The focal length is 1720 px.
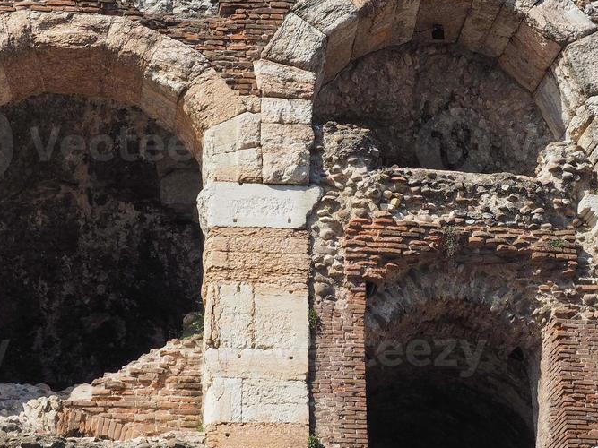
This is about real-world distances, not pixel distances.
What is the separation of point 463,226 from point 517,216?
1.68ft

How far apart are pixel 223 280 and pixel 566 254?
2.83 metres

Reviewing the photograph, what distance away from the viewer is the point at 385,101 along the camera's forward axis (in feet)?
52.0

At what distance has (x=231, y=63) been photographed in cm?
1458

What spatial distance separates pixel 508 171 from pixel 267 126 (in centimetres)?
267

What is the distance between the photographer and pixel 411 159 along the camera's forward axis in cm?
1615

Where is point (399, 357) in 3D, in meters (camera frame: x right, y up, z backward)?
(0.87, -1.16, -15.01)

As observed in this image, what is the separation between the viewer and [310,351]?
13334 millimetres

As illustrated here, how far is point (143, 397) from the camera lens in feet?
44.4

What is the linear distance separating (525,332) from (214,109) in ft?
10.3

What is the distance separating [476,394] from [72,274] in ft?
14.1

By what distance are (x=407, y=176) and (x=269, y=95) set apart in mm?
1362

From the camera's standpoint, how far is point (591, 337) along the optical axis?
45.5ft

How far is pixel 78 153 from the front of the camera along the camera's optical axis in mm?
16830

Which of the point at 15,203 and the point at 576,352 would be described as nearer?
the point at 576,352

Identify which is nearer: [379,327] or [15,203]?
[379,327]

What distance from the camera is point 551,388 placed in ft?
45.1

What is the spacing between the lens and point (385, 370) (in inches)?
605

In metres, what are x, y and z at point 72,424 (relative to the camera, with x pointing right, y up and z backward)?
(-1.77, -1.57, -13.40)

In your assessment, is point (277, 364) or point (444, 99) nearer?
point (277, 364)

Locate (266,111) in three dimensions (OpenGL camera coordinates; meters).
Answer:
(-0.27, 0.94, -14.34)
